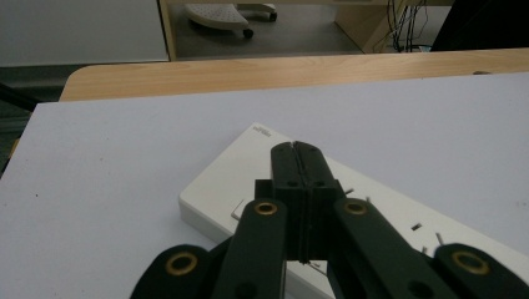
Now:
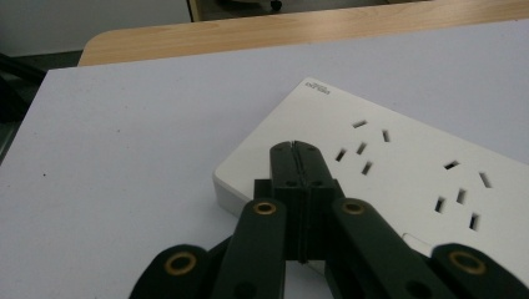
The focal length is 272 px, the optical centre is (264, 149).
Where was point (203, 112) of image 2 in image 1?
[173, 145]
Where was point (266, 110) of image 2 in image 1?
[224, 145]
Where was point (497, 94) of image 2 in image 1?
[399, 136]
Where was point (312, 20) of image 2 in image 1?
[269, 66]
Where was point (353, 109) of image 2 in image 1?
hidden
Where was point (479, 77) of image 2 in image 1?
[389, 123]
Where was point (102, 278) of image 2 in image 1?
[89, 277]
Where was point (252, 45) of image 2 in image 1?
[218, 86]
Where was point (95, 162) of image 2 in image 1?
[81, 185]
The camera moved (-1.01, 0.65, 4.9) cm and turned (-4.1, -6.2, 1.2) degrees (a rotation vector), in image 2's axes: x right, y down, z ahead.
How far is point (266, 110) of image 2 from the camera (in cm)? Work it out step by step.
In image 1: (224, 145)
Lens distortion: small
With the camera's turn undone = (224, 145) rotated by (4.1, 6.2, -1.2) degrees = (253, 126)
Parallax in y = 126 - 110 = 16 px
Pixels from centre = 126 - 149 = -23 px
Depth = (focal length * move down - pixels from centre * move ahead) / parallax = (272 * 0.65 - (-23) * 4.9) / 16 = (176.8 - (-112.7)) / 16 = 289.5 / 16 = 18.1 cm
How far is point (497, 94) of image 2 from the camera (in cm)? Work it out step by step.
In image 1: (399, 136)
Lens distortion: small
With the camera's turn undone = (399, 136) rotated by (4.1, 6.2, -1.2) degrees = (438, 112)
Parallax in x = 438 - 497 = -59 px
Pixels from centre = 438 - 264 = 174 px
Depth = (focal length * move right - pixels from centre * move ahead) / parallax = (272 * (-1.01) - 174 * 4.9) / (-59) = (-274.72 - 852.6) / (-59) = -1127.32 / (-59) = 19.1 cm
